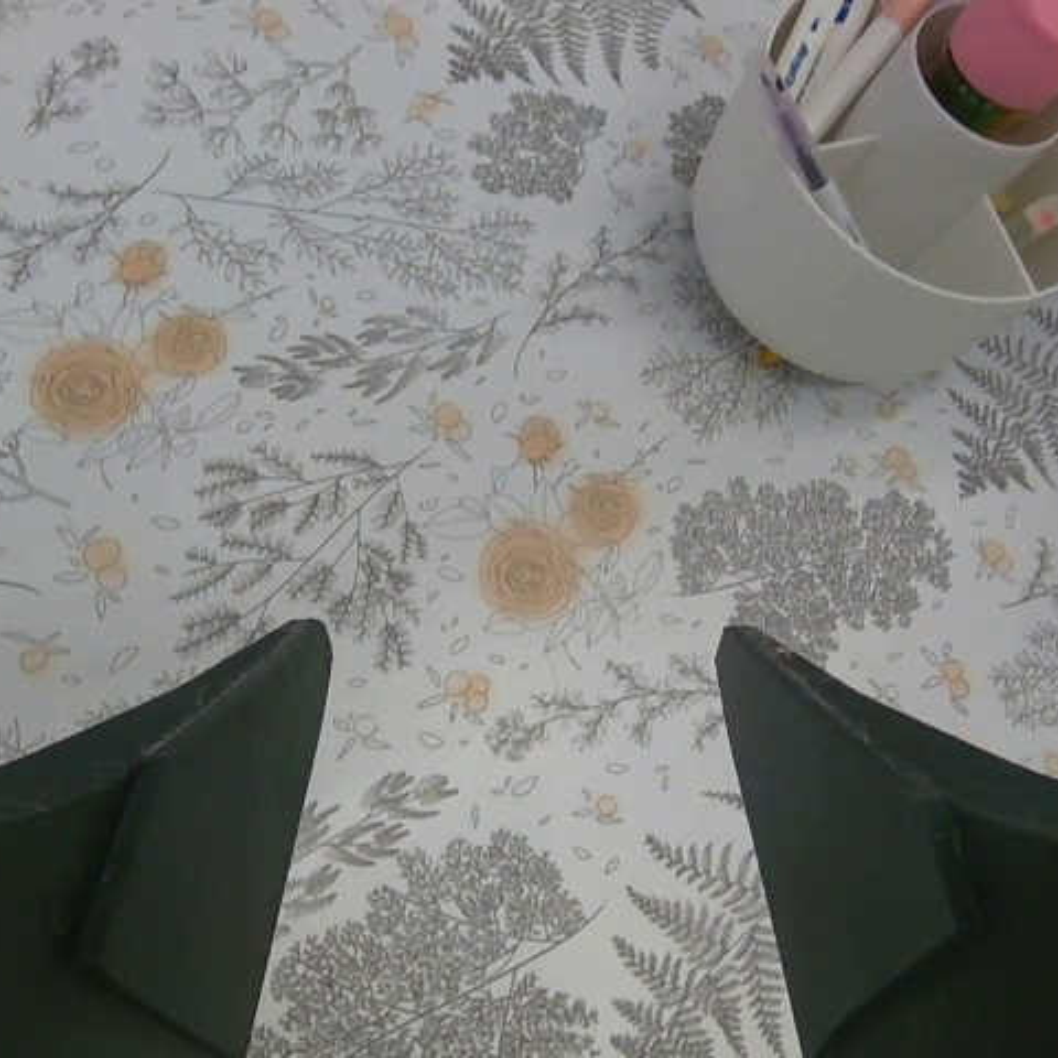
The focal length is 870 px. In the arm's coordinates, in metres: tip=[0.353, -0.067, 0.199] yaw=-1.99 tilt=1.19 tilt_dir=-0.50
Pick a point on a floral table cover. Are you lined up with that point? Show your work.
Floral table cover: pixel (254, 318)
Where the gripper would land if lowered vertically: (424, 728)
Gap right in the image ≈ -0.075 m
Gap up in the image ≈ 0.158 m
Image right, in the arm's axes = (cos(yaw), sin(yaw)) = (cos(-1.99), sin(-1.99)) = (-0.407, -0.913)
Image up, in the arm's axes = (-sin(yaw), cos(yaw)) = (0.913, -0.407)
Move = gap right · image right + gap up · image up = -0.075 · (-0.407, -0.913) + 0.158 · (0.913, -0.407) = (0.175, 0.004) m
New position = tip + move = (0.353, -0.067) + (0.175, 0.004) = (0.528, -0.063) m
Distance to move = √(0.175² + 0.004²) = 0.175 m
Lined up (within 0.02 m)? 0.175 ≥ 0.02, so no
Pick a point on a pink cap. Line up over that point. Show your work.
Pink cap: pixel (1019, 49)
Where the gripper would land if lowered vertically: (424, 728)
Gap right in the image ≈ 0.162 m
Gap up in the image ≈ 0.197 m
Image right, in the arm's axes = (cos(yaw), sin(yaw)) = (cos(-1.99), sin(-1.99)) = (-0.407, -0.913)
Image up, in the arm's axes = (-sin(yaw), cos(yaw)) = (0.913, -0.407)
Move = gap right · image right + gap up · image up = 0.162 · (-0.407, -0.913) + 0.197 · (0.913, -0.407) = (0.114, -0.228) m
New position = tip + move = (0.353, -0.067) + (0.114, -0.228) = (0.467, -0.295) m
Distance to move = √(0.114² + (-0.228)²) = 0.255 m
Lined up before moving (within 0.02 m)? 0.255 ≥ 0.02, so no
